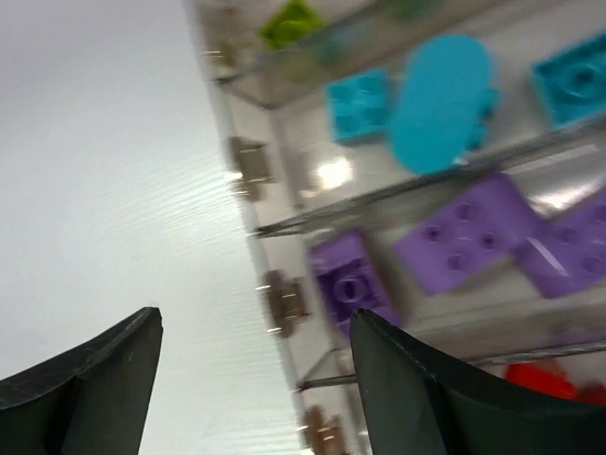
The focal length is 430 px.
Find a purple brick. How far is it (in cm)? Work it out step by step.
Position in the image: (490, 220)
Opposite edges: (415, 275), (522, 196)
Size in the image = √((522 − 415)² + (275 − 196)²) = 133 px
True size ≈ 5.7 cm
Depth = focal length × true size / size in the image = 430 × 5.7 / 133 = 18.4 cm
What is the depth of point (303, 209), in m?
0.268
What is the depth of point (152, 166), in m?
0.317
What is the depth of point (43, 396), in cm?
7.5
